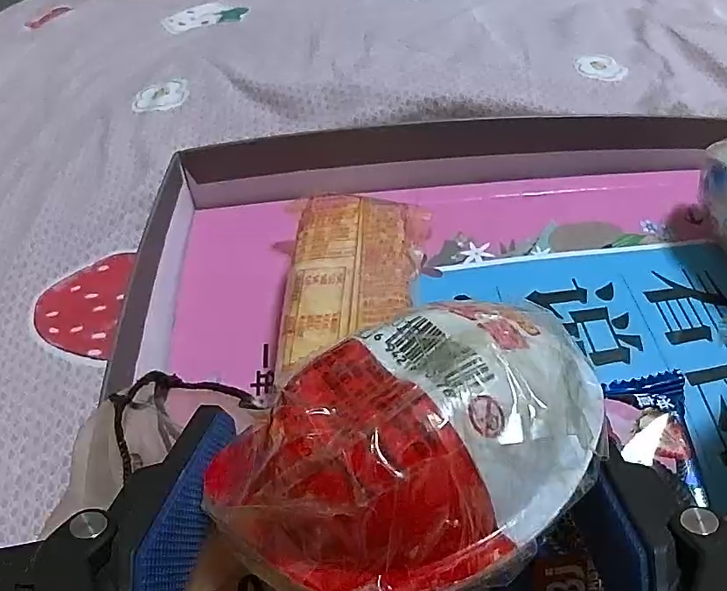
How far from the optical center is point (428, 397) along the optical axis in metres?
0.08

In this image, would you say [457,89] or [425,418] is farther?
[457,89]

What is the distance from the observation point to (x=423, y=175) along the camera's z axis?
22.8cm

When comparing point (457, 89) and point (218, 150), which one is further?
point (457, 89)

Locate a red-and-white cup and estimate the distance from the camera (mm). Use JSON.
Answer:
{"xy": [408, 452], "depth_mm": 75}

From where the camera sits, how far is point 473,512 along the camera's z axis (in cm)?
7.4

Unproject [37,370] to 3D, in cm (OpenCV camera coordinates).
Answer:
(-12.3, 2.9, 17.5)

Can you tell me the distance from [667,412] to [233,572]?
111 millimetres

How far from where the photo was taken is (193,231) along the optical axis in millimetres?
216

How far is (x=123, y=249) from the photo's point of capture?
216mm

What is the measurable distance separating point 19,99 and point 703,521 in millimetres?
439

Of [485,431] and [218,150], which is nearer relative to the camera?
[485,431]

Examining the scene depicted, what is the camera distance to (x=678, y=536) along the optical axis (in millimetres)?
66

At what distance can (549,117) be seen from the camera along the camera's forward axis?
219mm

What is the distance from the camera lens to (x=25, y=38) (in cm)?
42.2

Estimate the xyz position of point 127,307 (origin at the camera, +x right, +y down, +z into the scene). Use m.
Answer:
(-0.074, 0.004, 0.159)

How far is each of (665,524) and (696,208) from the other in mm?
195

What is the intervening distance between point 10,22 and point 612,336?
0.69 m
